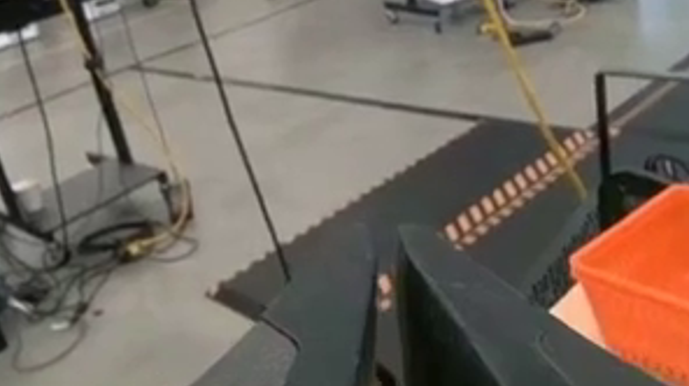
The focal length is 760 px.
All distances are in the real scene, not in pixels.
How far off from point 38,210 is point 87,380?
3.463 ft

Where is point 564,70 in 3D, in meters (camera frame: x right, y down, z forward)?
(1.029, -0.580, 3.554)

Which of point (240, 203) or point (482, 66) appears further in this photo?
point (482, 66)

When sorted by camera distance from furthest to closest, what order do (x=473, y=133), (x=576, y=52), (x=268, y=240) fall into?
(x=576, y=52) → (x=473, y=133) → (x=268, y=240)

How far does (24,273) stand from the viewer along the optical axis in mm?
2714

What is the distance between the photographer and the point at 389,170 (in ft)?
9.701

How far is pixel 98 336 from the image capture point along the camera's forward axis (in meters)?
2.348

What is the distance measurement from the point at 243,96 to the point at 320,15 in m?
1.418

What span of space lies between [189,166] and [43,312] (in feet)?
3.598

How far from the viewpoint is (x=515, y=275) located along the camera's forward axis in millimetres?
2167

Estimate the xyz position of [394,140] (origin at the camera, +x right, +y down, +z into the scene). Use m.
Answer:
(0.207, -0.228, 3.214)

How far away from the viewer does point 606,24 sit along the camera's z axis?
13.371 ft

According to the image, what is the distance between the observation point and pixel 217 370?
0.067 metres

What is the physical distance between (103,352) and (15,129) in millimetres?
1793

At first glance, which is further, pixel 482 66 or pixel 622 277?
pixel 482 66

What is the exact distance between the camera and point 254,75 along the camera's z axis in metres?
4.463

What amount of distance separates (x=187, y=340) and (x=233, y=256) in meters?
0.453

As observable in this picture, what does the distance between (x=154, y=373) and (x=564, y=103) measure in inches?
79.73

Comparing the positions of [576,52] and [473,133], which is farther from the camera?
[576,52]

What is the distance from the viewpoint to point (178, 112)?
4127 mm

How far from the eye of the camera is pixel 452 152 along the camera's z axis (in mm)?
3008

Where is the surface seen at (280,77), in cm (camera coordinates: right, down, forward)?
(-38.0, -67.9, 436.8)

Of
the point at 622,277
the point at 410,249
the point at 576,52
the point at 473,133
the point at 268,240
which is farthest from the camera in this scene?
the point at 576,52
